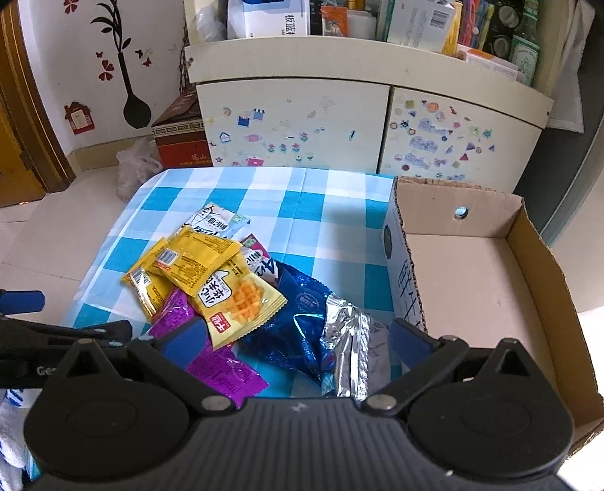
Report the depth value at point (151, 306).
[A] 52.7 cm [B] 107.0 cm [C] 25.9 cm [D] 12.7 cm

C

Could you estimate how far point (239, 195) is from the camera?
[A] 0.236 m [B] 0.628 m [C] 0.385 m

C

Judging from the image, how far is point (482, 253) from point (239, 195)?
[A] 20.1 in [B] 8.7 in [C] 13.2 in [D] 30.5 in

C

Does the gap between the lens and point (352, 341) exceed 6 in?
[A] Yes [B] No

A

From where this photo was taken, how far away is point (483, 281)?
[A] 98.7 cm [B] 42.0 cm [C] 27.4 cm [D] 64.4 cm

C

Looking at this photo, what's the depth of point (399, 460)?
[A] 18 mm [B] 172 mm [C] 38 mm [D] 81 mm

C

